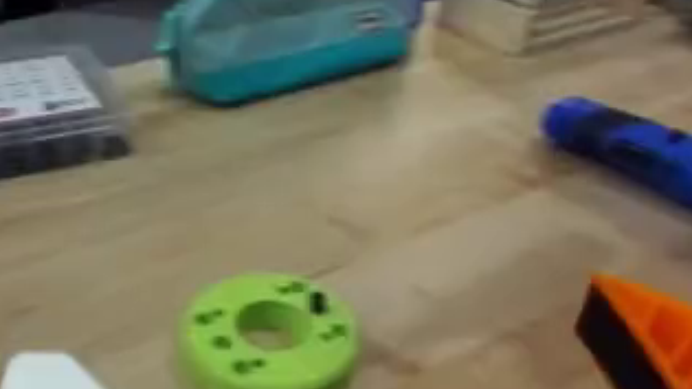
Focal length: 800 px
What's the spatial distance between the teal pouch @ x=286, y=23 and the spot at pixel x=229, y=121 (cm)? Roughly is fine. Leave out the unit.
10
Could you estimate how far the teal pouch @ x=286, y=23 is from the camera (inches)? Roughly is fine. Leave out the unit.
26
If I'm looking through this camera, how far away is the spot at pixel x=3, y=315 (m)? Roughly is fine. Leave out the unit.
0.40
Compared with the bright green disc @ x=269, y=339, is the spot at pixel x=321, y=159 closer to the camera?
no
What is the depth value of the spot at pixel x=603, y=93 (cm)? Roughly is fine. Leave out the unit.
74
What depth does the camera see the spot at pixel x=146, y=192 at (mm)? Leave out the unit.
521
